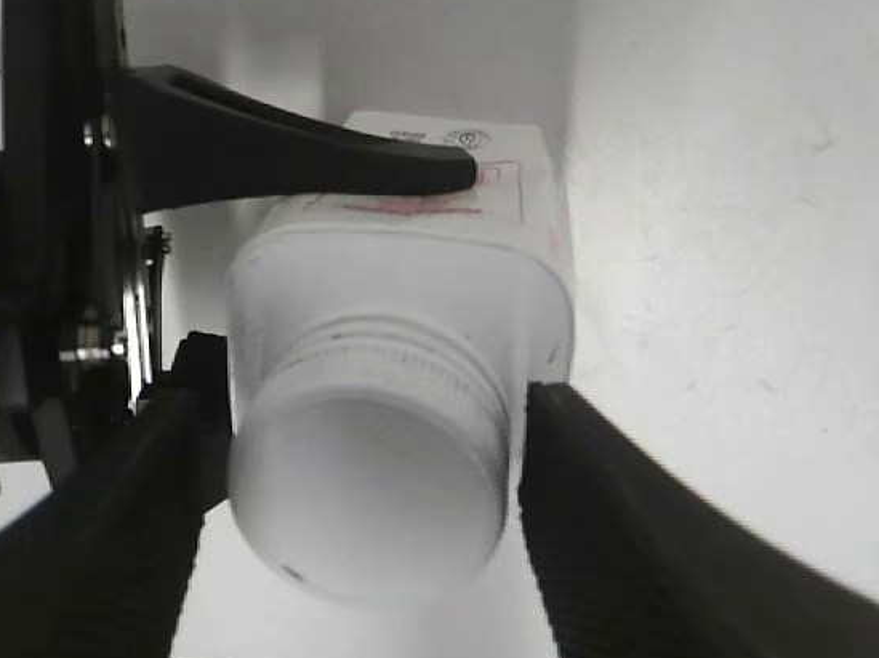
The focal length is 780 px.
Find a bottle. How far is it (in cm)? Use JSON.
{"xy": [393, 322], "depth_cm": 11.6}
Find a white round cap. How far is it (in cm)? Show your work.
Location: (372, 445)
Endpoints: (233, 456), (507, 482)
Apparent size = √((507 - 233)² + (482 - 456)²) = 275 px
True size ≈ 3.8 cm
Distance = focal length · true size / apparent size = 780 · 3.8 / 275 = 10.8 cm
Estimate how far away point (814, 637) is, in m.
0.061
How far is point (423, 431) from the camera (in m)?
0.104
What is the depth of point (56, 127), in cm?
14.9
